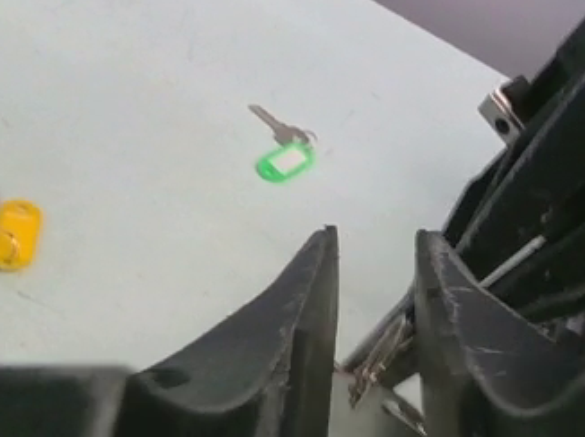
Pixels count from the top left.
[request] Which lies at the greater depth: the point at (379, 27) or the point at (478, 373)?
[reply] the point at (379, 27)
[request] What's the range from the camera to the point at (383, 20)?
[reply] Somewhere near 702 millimetres.
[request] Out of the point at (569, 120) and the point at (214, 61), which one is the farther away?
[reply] That's the point at (214, 61).
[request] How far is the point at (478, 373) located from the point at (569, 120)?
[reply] Around 94 millimetres.
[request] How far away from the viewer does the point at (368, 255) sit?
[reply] Looks like 457 millimetres.
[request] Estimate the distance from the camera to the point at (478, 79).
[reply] Somewhere near 675 millimetres.
